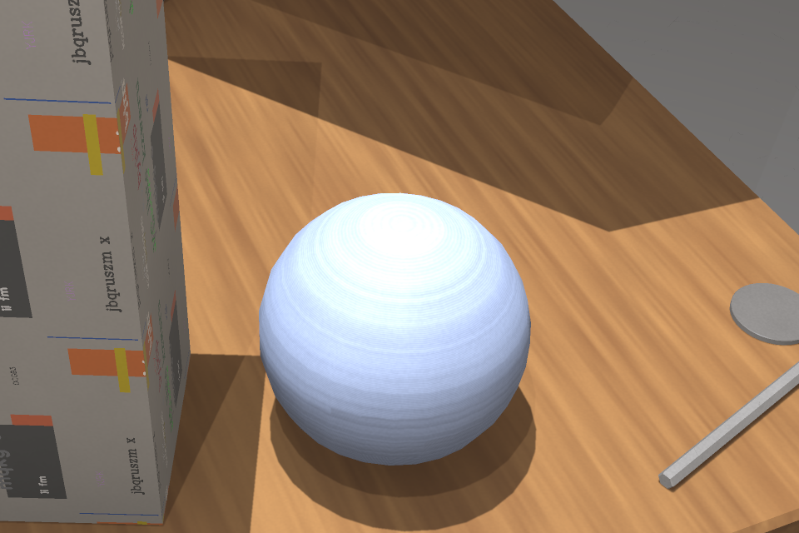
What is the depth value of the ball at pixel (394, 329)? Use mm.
I'd say 269 mm.
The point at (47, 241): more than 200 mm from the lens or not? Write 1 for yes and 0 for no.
1
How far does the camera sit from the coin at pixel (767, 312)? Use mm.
The coin at pixel (767, 312) sits about 362 mm away.
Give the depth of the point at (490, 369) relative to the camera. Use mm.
I'd estimate 279 mm.
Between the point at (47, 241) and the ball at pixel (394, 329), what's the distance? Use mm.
It comes to 77 mm.
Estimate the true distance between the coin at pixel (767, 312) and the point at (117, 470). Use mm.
About 194 mm.
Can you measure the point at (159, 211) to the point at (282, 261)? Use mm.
Best guess: 33 mm.
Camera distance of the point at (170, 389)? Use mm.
Estimated at 299 mm.
